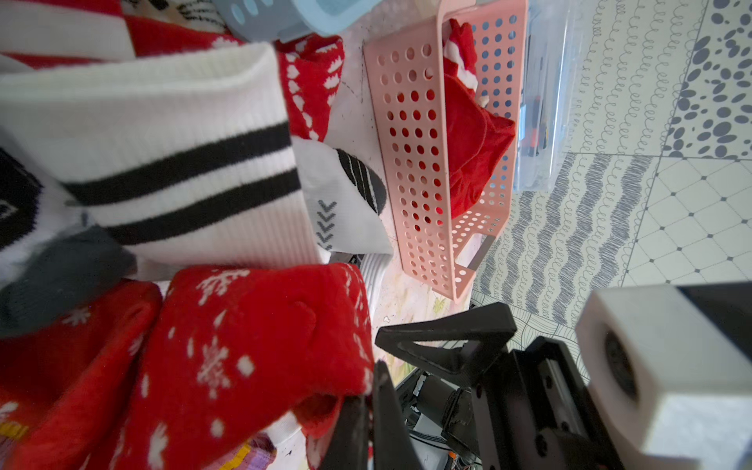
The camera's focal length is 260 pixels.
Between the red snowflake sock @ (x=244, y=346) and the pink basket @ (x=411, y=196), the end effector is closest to the red snowflake sock.
